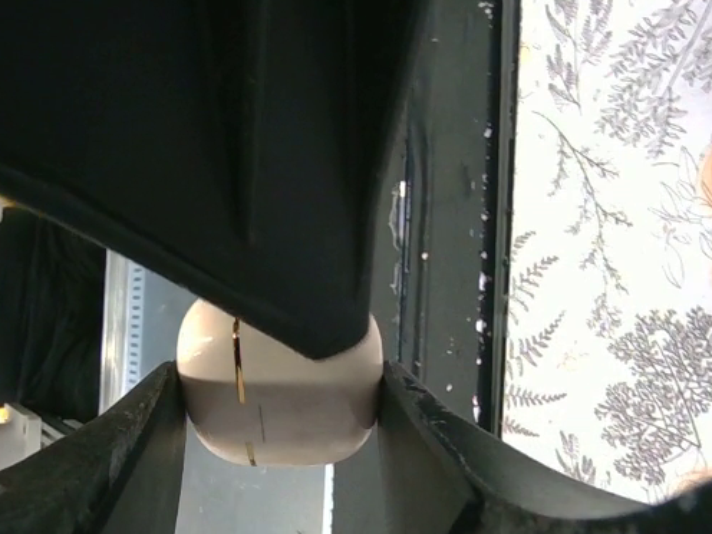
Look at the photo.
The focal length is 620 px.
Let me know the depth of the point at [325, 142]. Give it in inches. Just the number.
3.7
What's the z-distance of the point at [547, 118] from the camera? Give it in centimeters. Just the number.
35.5
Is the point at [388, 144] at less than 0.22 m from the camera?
Yes.
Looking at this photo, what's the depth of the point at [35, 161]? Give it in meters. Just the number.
0.062
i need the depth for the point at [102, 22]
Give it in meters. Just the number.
0.066
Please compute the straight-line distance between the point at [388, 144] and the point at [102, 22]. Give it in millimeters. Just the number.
44
